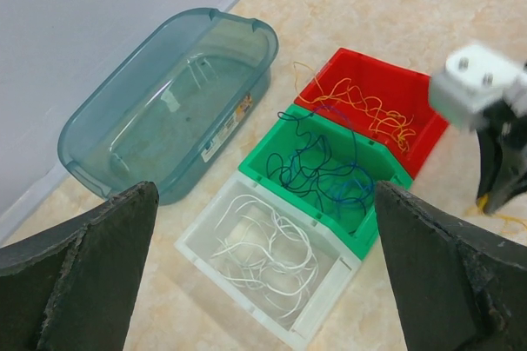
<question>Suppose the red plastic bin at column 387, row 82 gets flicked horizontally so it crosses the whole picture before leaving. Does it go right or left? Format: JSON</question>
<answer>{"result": "left"}</answer>
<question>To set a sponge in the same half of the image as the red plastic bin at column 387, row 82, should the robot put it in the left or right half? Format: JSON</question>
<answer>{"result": "right"}</answer>
